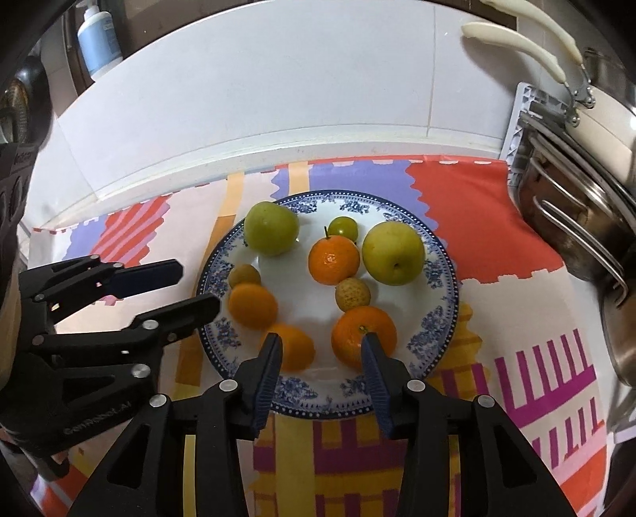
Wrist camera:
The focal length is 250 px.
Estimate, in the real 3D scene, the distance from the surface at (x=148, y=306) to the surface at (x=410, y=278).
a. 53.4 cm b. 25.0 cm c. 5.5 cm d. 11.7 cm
b. 25.0 cm
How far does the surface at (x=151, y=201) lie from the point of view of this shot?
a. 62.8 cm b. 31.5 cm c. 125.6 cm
b. 31.5 cm
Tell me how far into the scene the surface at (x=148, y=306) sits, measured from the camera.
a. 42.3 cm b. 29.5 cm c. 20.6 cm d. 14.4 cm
c. 20.6 cm
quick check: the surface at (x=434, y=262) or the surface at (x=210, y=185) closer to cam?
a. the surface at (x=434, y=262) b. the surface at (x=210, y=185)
a. the surface at (x=434, y=262)
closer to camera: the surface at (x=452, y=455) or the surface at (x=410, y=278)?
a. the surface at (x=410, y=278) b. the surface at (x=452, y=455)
b. the surface at (x=452, y=455)
